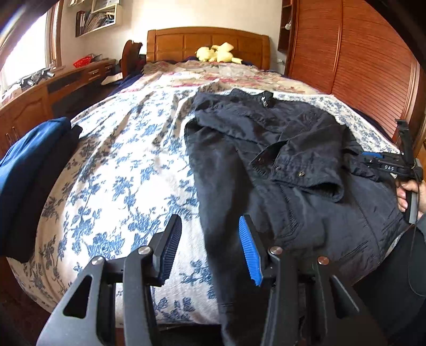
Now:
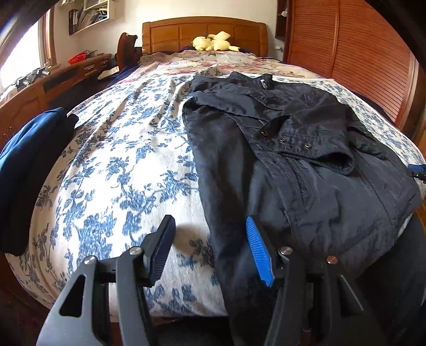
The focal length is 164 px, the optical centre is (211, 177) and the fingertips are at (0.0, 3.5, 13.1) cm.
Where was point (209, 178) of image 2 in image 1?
[207, 206]
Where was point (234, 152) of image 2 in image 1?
[232, 179]
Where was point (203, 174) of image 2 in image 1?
[202, 202]
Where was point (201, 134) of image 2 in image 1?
[202, 159]
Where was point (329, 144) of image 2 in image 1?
[321, 173]
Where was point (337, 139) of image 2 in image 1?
[329, 167]
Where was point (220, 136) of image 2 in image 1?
[219, 162]
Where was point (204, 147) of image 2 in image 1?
[204, 173]
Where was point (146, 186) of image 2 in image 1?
[151, 210]
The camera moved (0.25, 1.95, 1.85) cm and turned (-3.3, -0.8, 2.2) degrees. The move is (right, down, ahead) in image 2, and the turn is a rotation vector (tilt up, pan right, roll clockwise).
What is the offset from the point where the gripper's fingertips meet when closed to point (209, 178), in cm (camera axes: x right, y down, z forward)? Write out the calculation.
Match in image 1: (207, 206)
Lens distortion: small
With the camera's turn undone = (207, 206) rotated by (3.3, 0.8, -2.2) degrees = (210, 196)
Shift in y = 196 - 178 = 18 px
Pixels from centre = 196 - 177 = 19 px
Depth = (focal length * move down - pixels from centre * move ahead) / shift = (164 * 1.95 - 19 * 1.85) / 18 = (319.8 - 35.15) / 18 = 284.65 / 18 = 15.8 cm
Right of the camera = (x - centre x) * depth / focal length = (209 - 211) * 15.8 / 164 = -0.2 cm
Down from the camera = (y - centre y) * depth / focal length = (178 - 177) * 15.8 / 164 = 0.1 cm
From the fingertips = (right, down, depth) - fingertips = (-0.2, 0.1, 15.8) - (0.0, 3.5, 13.1) = (-0.2, -3.4, 2.7) cm
If I closed now, would that point be between the fingertips? no
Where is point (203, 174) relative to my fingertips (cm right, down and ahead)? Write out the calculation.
Match in image 1: (202, 202)
Lens distortion: small
With the camera's turn undone = (202, 202) rotated by (3.3, 0.8, -2.2) degrees = (205, 193)
Shift in y = 193 - 174 = 19 px
Pixels from centre = 193 - 177 = 16 px
Depth = (focal length * move down - pixels from centre * move ahead) / shift = (164 * 1.95 - 16 * 1.85) / 19 = (319.8 - 29.6) / 19 = 290.2 / 19 = 15.3 cm
Right of the camera = (x - centre x) * depth / focal length = (203 - 211) * 15.3 / 164 = -0.7 cm
Down from the camera = (y - centre y) * depth / focal length = (174 - 177) * 15.3 / 164 = -0.3 cm
From the fingertips = (right, down, depth) - fingertips = (-0.7, -0.3, 15.3) - (0.0, 3.5, 13.1) = (-0.7, -3.8, 2.2) cm
If I closed now, would that point be between the fingertips? no
